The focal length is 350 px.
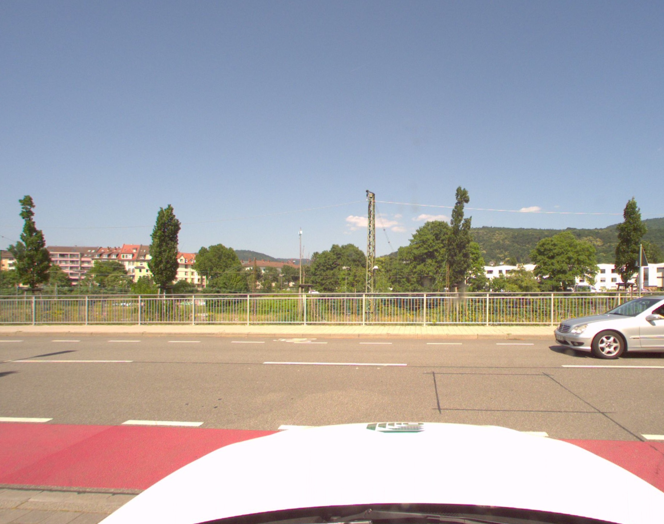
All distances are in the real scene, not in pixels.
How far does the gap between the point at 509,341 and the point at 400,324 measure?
17.1ft

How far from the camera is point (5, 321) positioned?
62.7 ft

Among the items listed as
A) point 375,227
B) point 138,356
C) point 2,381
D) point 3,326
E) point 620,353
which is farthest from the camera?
point 375,227

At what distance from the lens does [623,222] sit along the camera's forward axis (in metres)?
13.4

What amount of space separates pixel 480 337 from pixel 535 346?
2488 millimetres

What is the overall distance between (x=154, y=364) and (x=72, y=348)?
4564 millimetres

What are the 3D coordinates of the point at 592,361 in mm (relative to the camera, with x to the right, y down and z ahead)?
(5349, 1994, 6331)

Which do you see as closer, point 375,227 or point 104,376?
point 104,376

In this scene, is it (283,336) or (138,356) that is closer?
(138,356)

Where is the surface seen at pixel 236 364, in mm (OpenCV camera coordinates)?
(-1884, 2106, 7565)

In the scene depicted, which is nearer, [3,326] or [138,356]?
[138,356]

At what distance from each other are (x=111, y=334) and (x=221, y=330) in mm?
3941

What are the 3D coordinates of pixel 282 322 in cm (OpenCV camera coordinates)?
(-193, 252, 1518)

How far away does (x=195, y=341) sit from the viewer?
39.0 feet

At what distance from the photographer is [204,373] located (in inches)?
271

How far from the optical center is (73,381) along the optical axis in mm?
6881

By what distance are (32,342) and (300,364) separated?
1021 centimetres

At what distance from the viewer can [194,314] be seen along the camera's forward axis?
19609 mm

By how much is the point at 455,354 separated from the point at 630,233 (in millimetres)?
11247

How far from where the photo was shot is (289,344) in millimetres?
10535

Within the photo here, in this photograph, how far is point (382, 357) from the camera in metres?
7.66

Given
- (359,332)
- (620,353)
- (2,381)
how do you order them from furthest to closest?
(359,332), (2,381), (620,353)

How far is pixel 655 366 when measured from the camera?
5593 mm
